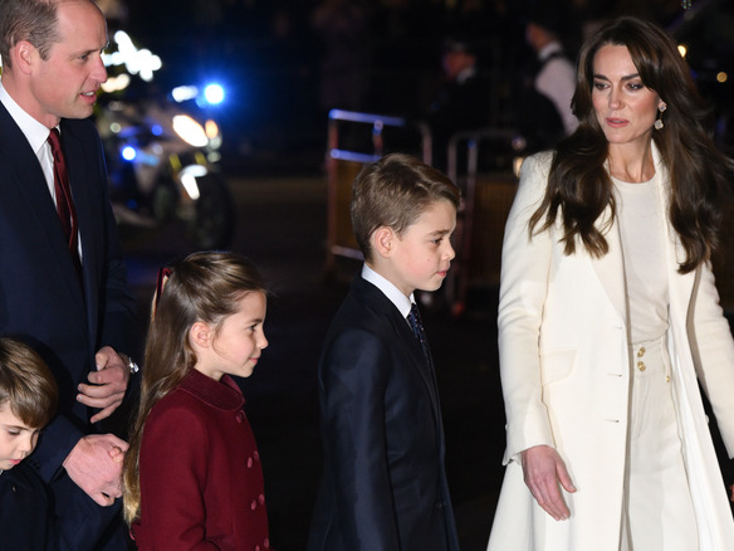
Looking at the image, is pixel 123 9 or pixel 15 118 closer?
pixel 15 118

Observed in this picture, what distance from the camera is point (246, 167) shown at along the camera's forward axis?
40420 millimetres

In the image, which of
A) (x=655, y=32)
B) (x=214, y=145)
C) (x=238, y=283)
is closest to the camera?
(x=238, y=283)

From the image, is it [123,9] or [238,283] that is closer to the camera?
[238,283]

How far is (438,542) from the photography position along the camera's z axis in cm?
716

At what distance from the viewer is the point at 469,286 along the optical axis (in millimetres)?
21887

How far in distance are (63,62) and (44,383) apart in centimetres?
88

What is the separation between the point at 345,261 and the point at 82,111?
58.7ft

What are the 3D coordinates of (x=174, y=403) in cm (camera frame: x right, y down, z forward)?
(-45, 30, 671)

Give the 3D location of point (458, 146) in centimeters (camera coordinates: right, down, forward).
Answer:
(73, -103, 2303)

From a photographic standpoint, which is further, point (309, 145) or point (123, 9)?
point (309, 145)

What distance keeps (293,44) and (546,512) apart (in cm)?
3431

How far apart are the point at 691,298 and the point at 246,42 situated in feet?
110

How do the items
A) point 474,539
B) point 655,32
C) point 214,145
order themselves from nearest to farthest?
point 655,32
point 474,539
point 214,145

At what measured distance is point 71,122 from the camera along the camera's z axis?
321 inches

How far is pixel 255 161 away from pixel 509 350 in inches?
1340

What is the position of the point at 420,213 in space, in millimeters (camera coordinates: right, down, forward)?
(133, -155, 7209)

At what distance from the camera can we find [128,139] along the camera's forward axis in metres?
24.6

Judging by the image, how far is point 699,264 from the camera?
27.5ft

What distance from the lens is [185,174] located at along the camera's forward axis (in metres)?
24.8

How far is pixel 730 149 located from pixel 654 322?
422 inches

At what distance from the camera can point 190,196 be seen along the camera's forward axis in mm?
24842

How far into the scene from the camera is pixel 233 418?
6.92 metres
